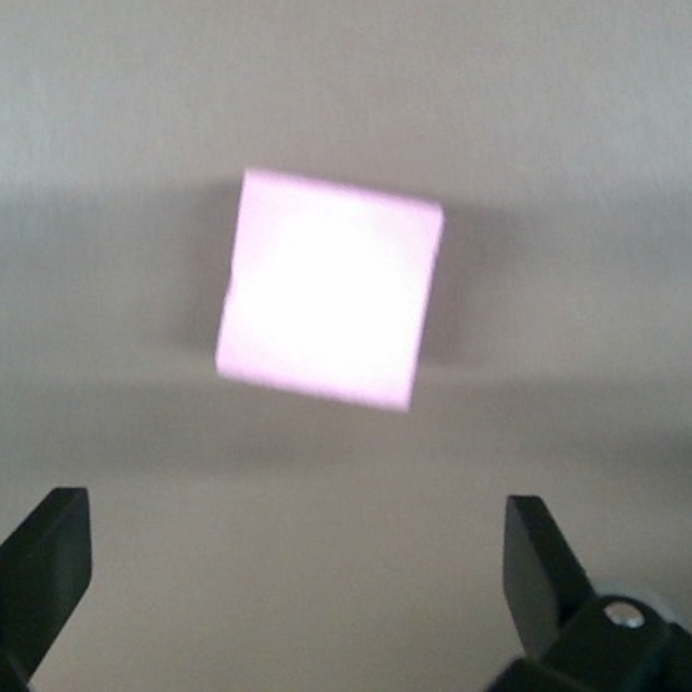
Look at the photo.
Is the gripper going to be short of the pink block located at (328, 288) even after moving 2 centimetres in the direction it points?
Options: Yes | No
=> Yes
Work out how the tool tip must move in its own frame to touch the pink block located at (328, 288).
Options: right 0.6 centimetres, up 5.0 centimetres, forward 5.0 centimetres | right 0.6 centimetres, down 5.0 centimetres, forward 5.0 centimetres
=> right 0.6 centimetres, up 5.0 centimetres, forward 5.0 centimetres
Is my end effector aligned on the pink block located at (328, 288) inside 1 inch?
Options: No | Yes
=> No
